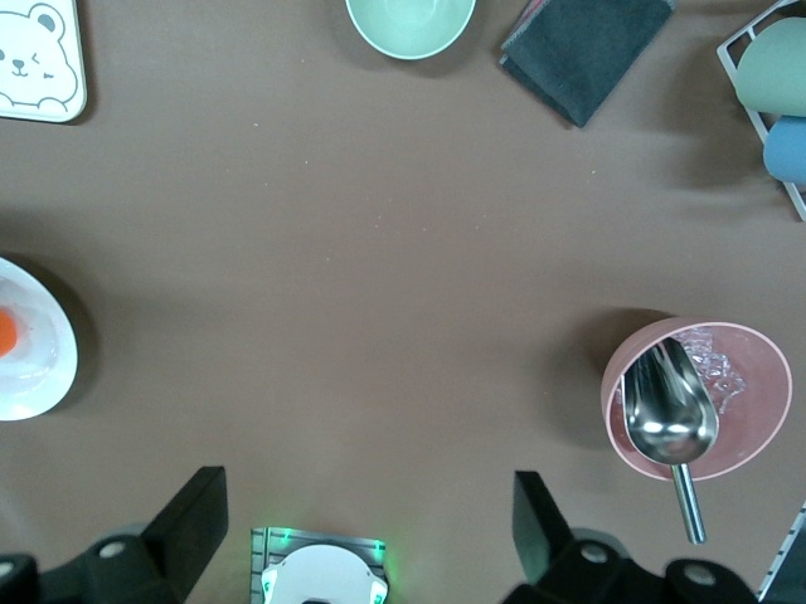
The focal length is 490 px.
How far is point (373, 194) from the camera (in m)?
0.548
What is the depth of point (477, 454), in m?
0.659
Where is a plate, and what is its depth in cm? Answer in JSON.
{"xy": [38, 371], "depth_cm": 61.3}
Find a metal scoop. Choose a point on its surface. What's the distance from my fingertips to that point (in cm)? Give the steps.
Where the fingertips would meet: at (374, 481), depth ≈ 16.4 cm
Metal scoop: at (670, 412), depth ≈ 54.7 cm
Ahead = object depth − fingertip depth = 54.7 − 16.4 = 38.3 cm
Right of the fingertips ≈ 30.9 cm
Down from the fingertips ≈ 6.3 cm
Distance = √(ahead² + right² + down²) = √(38.3² + 30.9² + 6.3²) = 49.6 cm
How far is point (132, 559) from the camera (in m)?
0.103
